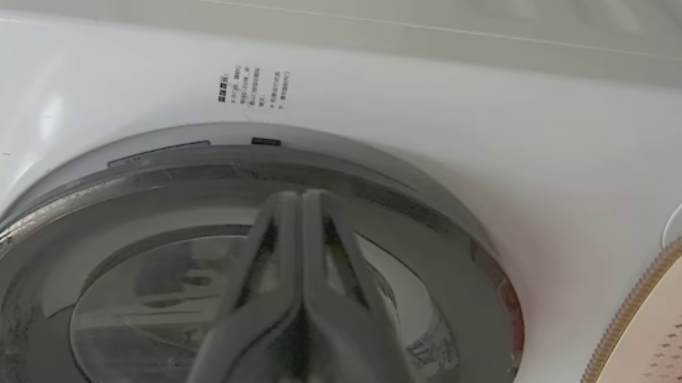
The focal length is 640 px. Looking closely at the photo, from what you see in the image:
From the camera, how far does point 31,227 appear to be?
445mm

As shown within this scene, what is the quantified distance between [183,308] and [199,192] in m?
0.178

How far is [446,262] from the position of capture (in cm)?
51.0

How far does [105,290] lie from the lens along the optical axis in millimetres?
531

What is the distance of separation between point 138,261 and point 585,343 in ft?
1.388

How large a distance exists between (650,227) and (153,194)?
0.402 meters

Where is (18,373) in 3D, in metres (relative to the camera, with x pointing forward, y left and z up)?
(0.551, 0.290, -0.164)

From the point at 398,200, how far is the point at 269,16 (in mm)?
160

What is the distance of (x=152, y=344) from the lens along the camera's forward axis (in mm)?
614

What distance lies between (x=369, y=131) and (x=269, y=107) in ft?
0.246

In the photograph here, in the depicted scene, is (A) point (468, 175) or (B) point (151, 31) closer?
(B) point (151, 31)

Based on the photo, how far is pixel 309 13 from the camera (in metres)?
0.457

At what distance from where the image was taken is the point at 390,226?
48.2 centimetres

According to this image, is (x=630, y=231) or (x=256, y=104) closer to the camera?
(x=256, y=104)

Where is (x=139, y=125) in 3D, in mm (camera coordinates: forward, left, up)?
(441, 145, 47)

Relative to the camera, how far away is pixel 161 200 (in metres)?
0.448

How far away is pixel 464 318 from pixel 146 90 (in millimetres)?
323

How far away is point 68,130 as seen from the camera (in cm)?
43.6

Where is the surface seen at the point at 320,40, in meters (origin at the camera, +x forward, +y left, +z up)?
(0.426, 0.016, 0.102)

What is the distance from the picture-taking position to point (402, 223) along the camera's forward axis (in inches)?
18.81

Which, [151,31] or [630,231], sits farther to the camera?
[630,231]
